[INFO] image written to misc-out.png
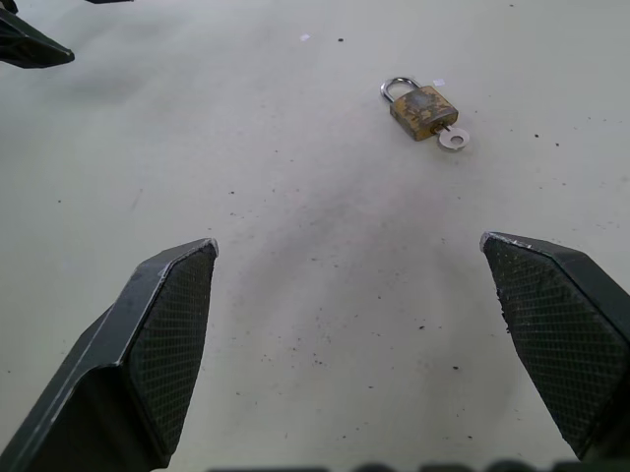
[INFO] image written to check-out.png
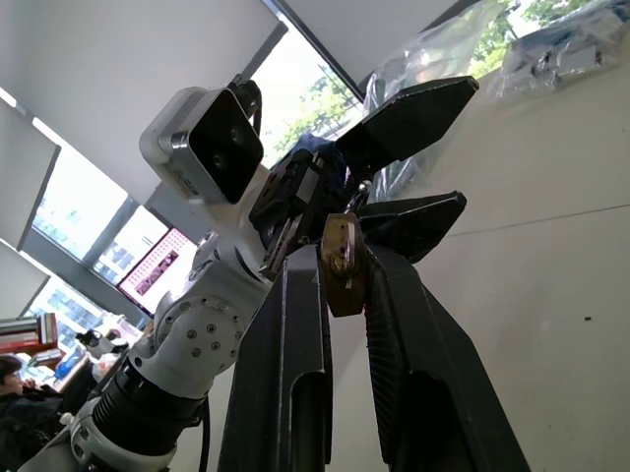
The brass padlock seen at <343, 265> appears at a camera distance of 0.09m.
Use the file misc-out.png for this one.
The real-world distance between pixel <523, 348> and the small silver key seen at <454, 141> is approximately 0.11m.
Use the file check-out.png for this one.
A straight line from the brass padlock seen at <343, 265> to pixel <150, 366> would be 0.17m long.
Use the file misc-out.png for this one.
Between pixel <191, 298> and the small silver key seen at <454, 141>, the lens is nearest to pixel <191, 298>.
